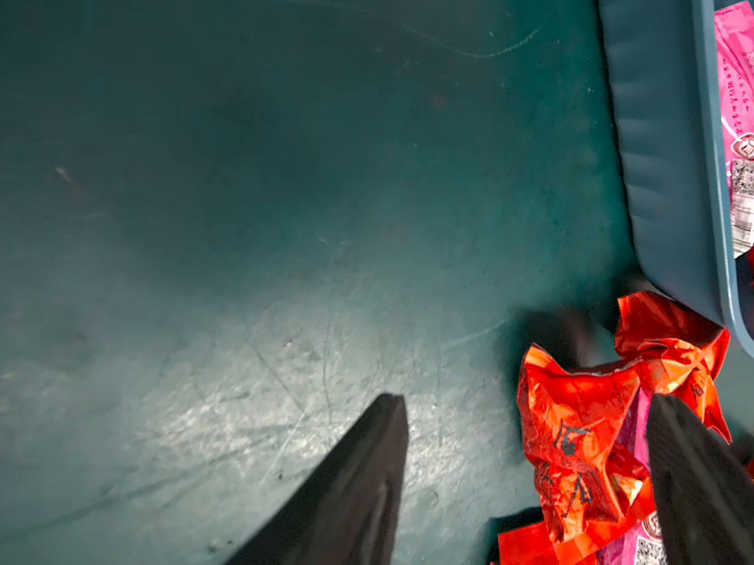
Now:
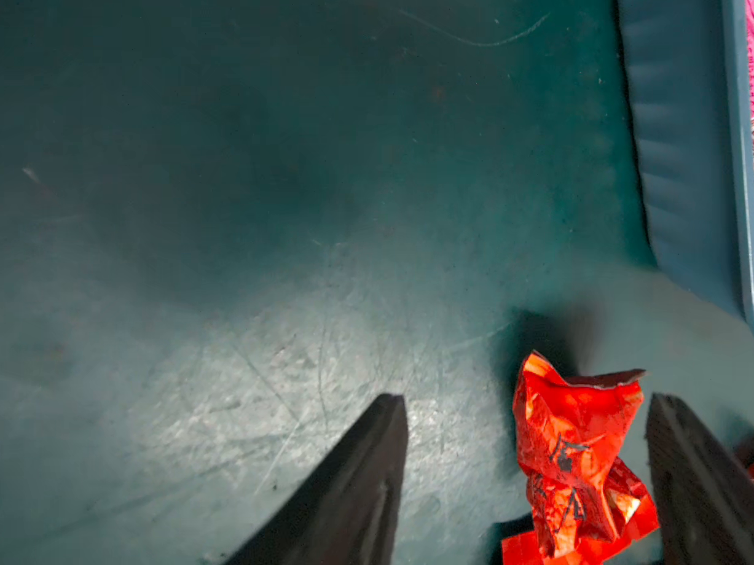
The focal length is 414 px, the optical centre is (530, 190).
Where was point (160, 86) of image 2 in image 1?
[182, 94]
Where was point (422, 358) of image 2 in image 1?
[421, 353]
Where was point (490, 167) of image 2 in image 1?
[485, 171]
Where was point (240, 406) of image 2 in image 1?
[249, 396]
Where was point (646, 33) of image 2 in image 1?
[629, 51]
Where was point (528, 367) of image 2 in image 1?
[529, 359]
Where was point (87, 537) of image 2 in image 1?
[102, 521]
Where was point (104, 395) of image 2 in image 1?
[122, 383]
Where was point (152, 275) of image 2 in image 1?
[170, 269]
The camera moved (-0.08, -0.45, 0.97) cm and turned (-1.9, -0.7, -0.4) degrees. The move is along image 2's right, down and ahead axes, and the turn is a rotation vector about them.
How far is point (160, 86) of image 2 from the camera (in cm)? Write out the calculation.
Same point in image 1: (182, 94)
Lens distortion: small
Without the rotation = (182, 94) rotated by (1.9, 0.7, 0.4) degrees = (188, 78)
Parallax in x = 188 − 160 = 28 px
Pixels from centre = 188 − 530 = -342 px
Depth = (focal length × move right − pixels from centre × move ahead) ÷ parallax = (414 × (-0.08) − (-342) × 0.97) ÷ 28 = (-33.12 − (-331.74)) ÷ 28 = 298.62 ÷ 28 = 10.7 cm
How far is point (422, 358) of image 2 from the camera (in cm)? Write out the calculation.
Same point in image 1: (421, 353)
Lens distortion: small, but non-square pixels can throw off triangulation
Depth by eye ≈ 15.4 cm
